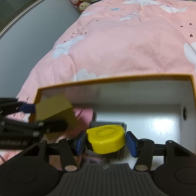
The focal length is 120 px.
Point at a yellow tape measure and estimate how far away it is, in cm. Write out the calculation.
Location: (106, 138)
Opposite edges: (89, 142), (125, 135)
Size in the image = sqrt((125 - 89)^2 + (142 - 135)^2) = 37 px
Actual size ≈ 3.9 cm
Distance from the camera = focal length * actual size / size in the image = 120 * 3.9 / 37 = 12.6 cm
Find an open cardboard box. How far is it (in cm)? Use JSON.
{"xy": [194, 112], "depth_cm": 12.3}
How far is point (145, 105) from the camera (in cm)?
24.2
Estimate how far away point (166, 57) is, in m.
0.24
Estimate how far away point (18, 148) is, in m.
0.10
